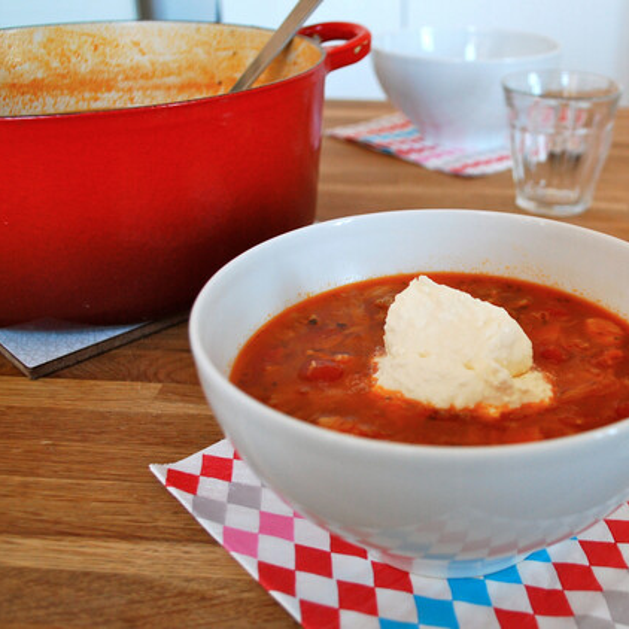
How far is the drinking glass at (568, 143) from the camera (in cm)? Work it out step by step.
Edge pixels: (561, 69), (561, 217)
Physical size ≈ 10.3 cm
Size in the image = 217 - 69 = 148 px
Focal length ≈ 1070 px
Distance from the camera = focal length × physical size / size in the image = 1070 × 10.3 / 148 = 74.5 cm
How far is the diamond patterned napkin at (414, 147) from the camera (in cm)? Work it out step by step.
Edge pixels: (355, 123), (507, 170)
Physical size ≈ 12.4 cm
Size in the image = √((507 - 355)² + (170 - 123)²) = 159 px
Distance from the camera = focal length × physical size / size in the image = 1070 × 12.4 / 159 = 83.4 cm
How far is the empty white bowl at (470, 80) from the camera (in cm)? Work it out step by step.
Edge pixels: (371, 58), (560, 63)
Physical size ≈ 14.2 cm
Size in the image = √((560 - 371)² + (63 - 58)²) = 189 px
Distance from the camera = focal length × physical size / size in the image = 1070 × 14.2 / 189 = 80.4 cm
